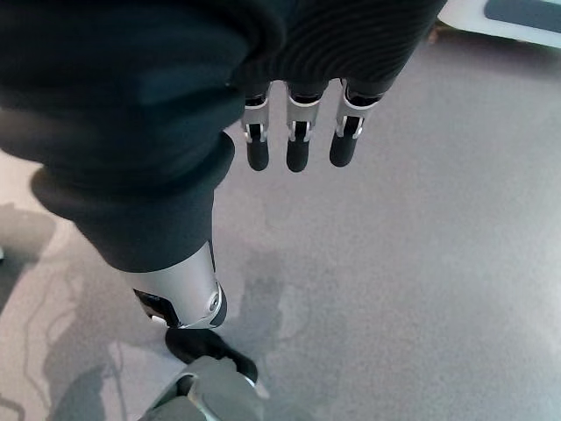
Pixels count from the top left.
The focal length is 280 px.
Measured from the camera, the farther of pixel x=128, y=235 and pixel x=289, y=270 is pixel x=289, y=270.
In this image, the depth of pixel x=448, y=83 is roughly 0.85 meters.
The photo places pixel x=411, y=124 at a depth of 0.78 meters.
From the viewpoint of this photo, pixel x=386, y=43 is 0.08 meters away.
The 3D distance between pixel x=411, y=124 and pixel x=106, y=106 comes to 0.89 meters.
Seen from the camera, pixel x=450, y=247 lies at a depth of 0.65 meters.
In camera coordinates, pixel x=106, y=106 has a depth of 0.06 meters.
